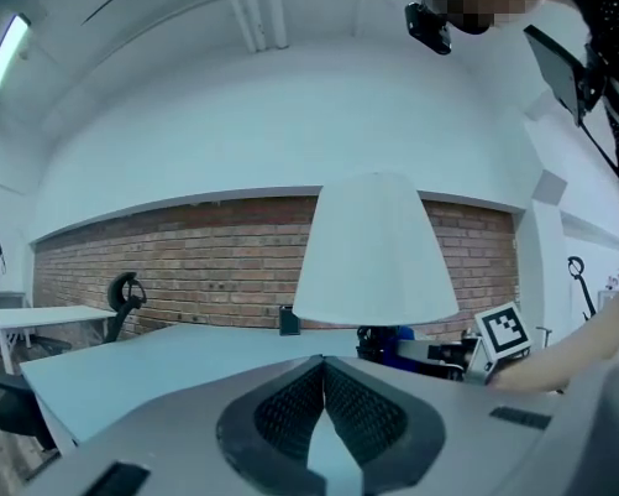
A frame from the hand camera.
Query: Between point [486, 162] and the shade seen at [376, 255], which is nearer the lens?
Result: the shade seen at [376, 255]
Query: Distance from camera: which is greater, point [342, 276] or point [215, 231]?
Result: point [215, 231]
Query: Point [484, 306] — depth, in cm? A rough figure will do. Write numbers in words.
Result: eighty-two centimetres
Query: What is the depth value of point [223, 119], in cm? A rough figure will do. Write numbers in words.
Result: one hundred one centimetres
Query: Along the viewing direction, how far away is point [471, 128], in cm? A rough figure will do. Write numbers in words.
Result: ninety centimetres
